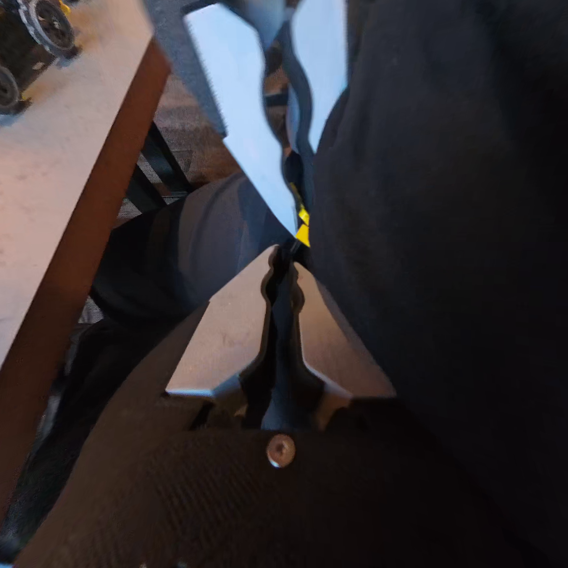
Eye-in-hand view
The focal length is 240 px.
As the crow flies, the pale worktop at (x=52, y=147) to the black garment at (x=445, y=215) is 26 centimeters.
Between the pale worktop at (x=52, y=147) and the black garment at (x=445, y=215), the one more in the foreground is the black garment.
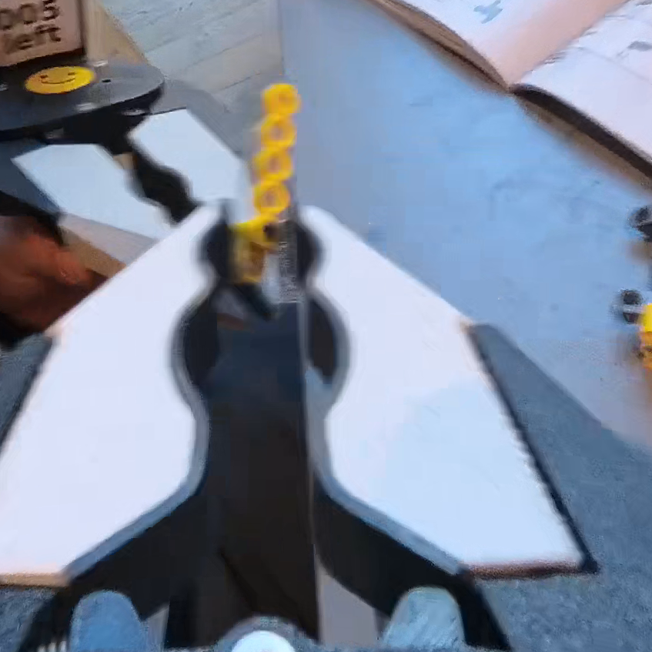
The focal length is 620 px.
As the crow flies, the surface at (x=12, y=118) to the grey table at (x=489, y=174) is 17 centimeters.
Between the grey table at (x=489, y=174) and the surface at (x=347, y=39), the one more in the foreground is the grey table at (x=489, y=174).
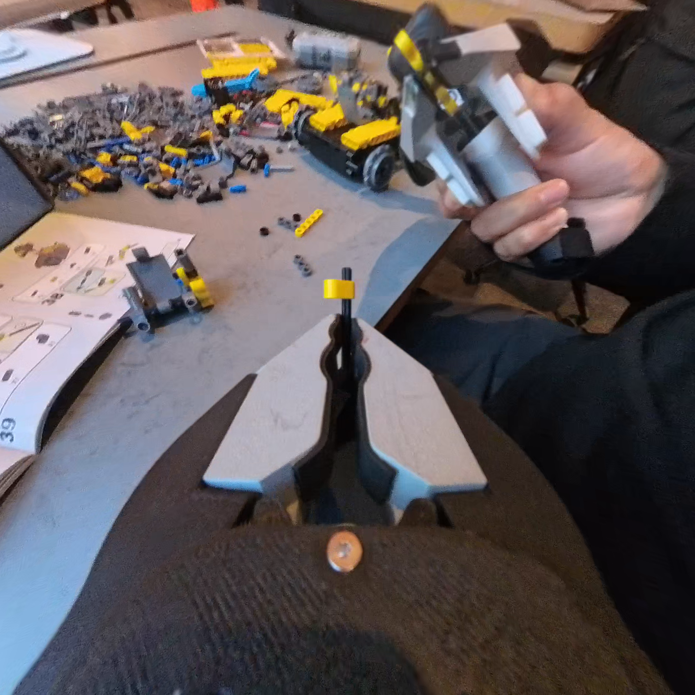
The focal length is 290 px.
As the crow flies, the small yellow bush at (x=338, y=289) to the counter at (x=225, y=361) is 10 centimeters.
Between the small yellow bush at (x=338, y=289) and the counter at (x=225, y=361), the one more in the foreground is the small yellow bush.
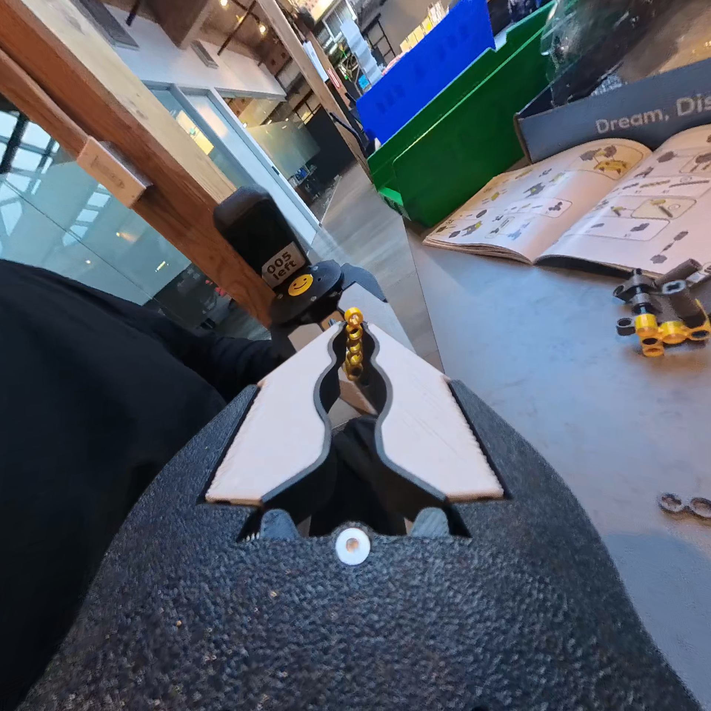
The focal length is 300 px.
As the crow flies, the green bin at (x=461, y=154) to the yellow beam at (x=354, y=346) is 37 centimeters.
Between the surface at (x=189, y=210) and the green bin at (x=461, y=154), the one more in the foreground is the green bin at (x=461, y=154).
